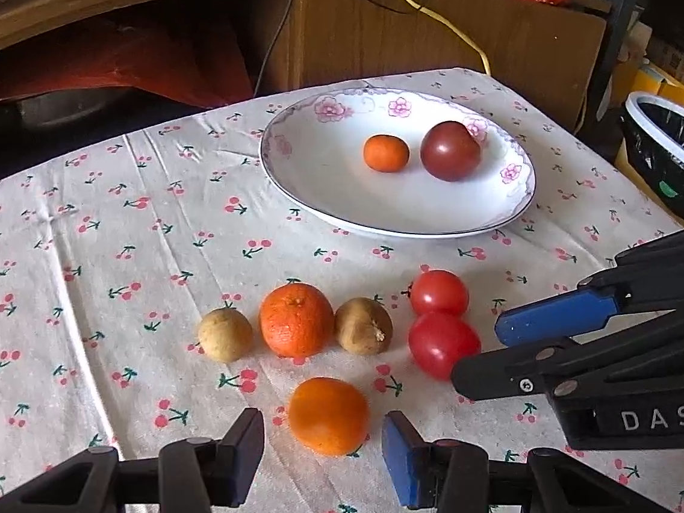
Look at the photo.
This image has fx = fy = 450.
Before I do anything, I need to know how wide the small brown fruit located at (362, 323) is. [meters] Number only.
0.027
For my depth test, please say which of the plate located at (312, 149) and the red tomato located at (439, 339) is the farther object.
plate
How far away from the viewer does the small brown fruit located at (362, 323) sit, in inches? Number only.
8.0
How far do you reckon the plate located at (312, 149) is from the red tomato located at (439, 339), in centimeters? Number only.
18.1
